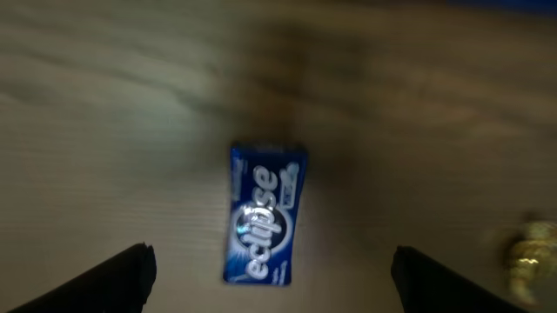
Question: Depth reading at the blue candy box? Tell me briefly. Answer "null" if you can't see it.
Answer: Roughly 13.9cm.

